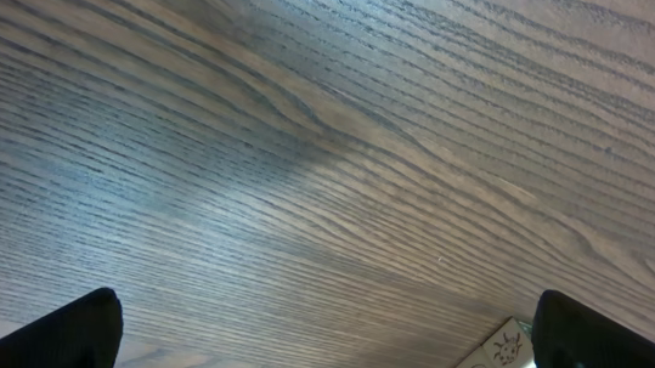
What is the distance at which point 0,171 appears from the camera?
0.142 meters

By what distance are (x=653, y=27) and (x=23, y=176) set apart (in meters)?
0.265

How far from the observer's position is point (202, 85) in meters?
0.142

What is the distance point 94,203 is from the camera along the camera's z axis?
15.7cm

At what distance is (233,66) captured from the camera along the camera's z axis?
14.0 cm

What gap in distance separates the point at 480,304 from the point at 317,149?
15.9 centimetres

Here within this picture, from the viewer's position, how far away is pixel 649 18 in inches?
6.62

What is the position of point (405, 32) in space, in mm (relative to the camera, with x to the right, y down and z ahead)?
(29, -57, 148)

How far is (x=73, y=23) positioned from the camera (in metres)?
0.122

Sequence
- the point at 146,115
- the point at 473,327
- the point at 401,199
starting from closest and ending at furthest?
the point at 146,115 → the point at 401,199 → the point at 473,327

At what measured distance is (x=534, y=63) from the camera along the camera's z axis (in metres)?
0.167

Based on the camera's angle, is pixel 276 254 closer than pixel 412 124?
No

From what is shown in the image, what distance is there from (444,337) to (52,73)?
10.02 inches

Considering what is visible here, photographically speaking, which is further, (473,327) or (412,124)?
(473,327)

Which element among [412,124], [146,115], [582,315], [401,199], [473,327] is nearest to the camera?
[582,315]

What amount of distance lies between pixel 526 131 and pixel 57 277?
22.2 cm

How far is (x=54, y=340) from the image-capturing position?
0.071 meters

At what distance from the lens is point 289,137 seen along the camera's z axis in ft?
0.527

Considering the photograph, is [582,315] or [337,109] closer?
[582,315]

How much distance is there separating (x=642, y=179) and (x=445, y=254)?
11.9cm

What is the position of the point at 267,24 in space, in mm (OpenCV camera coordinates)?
(-21, -55, 135)

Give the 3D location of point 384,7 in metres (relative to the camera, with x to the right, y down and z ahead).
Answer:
(0.021, -0.064, 0.141)

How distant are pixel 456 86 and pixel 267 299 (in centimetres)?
13.8
